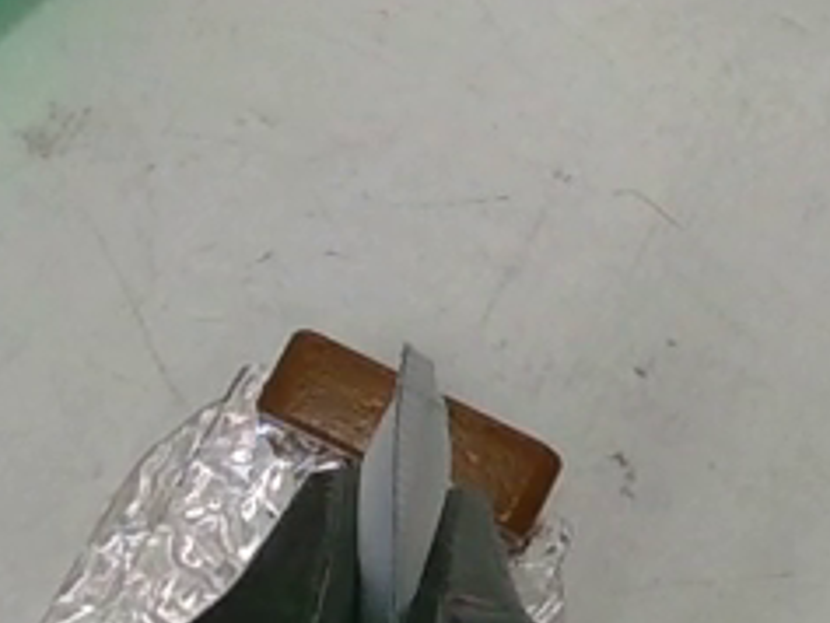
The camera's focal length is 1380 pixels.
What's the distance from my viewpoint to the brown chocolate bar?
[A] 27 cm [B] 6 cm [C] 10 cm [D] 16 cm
A

